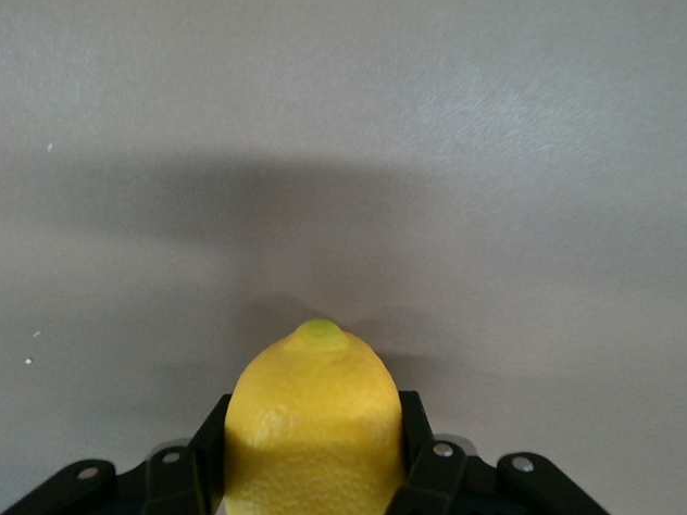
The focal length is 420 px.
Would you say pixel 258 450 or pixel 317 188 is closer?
pixel 258 450

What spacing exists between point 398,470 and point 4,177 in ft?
0.619

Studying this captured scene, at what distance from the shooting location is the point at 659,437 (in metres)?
0.178

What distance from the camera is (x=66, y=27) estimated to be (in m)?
0.156

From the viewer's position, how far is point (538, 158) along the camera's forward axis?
0.509ft

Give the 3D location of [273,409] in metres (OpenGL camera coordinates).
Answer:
(-0.022, -0.047, -0.131)

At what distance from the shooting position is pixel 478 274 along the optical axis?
0.167 metres

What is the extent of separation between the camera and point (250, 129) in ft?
0.525

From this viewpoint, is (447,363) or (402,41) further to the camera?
(447,363)

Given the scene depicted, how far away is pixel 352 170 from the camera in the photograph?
0.161 metres

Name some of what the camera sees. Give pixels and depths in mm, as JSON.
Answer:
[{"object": "lemon", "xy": [311, 430], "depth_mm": 127}]

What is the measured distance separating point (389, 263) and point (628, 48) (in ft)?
0.372

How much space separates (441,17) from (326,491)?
6.29 inches

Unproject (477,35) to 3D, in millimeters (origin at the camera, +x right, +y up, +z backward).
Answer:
(47, 78, -147)

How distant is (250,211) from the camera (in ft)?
0.549

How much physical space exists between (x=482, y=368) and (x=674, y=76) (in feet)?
0.422

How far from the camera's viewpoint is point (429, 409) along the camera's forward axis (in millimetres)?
182

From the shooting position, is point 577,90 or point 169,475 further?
point 577,90
